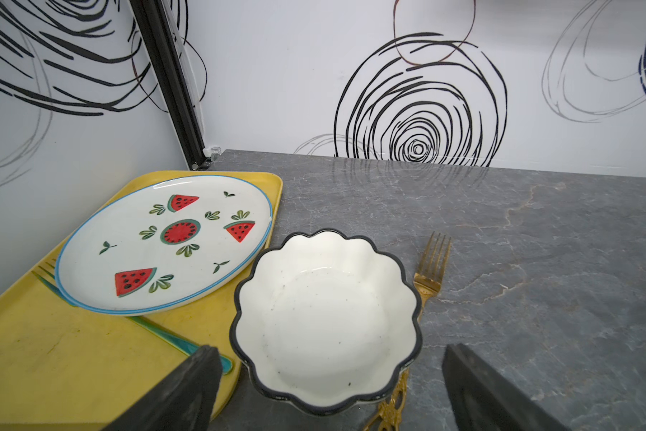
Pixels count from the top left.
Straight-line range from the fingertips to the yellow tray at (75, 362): 220 mm.
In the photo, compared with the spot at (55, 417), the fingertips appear higher.
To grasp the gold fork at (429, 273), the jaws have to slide right.
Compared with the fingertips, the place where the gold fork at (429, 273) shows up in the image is higher.
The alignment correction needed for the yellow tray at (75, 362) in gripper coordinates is 195 mm left and 87 mm down.
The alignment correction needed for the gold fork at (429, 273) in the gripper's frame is 107 mm right and 78 mm down.
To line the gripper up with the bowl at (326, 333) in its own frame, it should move 3 mm left and 82 mm down.
